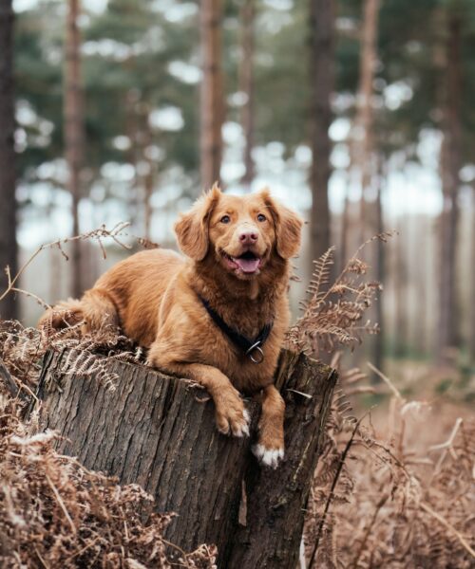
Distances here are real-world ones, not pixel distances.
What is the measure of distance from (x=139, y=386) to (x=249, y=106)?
21.1 meters

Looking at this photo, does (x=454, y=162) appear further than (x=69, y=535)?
Yes

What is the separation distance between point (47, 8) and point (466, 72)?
1520 cm

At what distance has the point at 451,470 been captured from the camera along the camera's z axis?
18.5 feet

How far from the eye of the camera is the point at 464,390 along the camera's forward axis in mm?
12578

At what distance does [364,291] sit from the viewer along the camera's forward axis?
450cm

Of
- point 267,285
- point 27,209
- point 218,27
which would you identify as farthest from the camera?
point 27,209

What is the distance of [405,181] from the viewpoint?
3791 cm

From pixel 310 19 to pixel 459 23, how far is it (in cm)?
1318

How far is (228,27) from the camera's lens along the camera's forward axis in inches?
984

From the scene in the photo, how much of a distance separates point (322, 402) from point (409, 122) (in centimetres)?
2399

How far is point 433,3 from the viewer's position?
21.1 metres

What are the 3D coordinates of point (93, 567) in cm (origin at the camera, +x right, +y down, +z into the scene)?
(-66, 130, 317)

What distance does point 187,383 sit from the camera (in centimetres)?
361

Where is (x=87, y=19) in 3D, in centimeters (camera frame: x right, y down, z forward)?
(-538, -954, 2489)

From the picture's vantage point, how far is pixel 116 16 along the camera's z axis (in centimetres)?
2444

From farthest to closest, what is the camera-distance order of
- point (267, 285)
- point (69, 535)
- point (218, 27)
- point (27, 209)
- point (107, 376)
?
point (27, 209)
point (218, 27)
point (267, 285)
point (107, 376)
point (69, 535)

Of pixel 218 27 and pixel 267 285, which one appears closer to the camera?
pixel 267 285

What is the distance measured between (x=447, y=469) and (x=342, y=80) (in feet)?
69.3

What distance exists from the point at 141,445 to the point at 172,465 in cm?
19

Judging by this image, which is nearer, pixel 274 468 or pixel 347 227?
pixel 274 468

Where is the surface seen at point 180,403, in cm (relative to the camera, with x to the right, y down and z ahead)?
(-30, 62, 359)

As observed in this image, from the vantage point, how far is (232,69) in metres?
26.0
